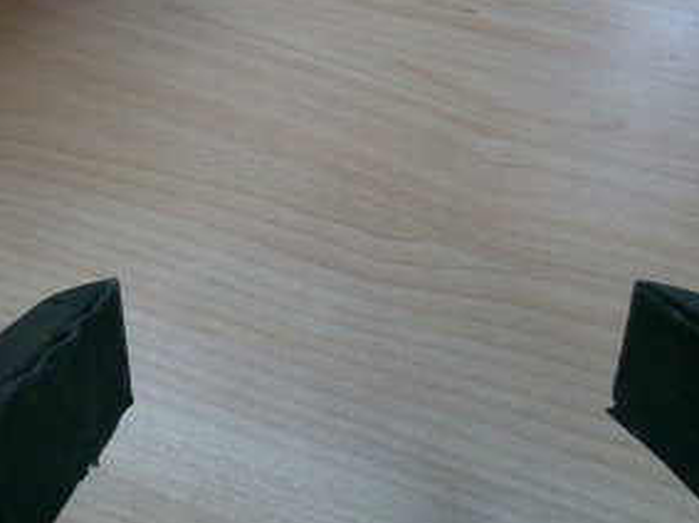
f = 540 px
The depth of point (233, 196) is 7.6 in.
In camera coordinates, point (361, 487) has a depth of 5.6 in.
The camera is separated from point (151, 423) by 5.7 in.
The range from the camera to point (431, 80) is 9.4 in.
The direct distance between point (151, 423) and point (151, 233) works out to 2.6 in.
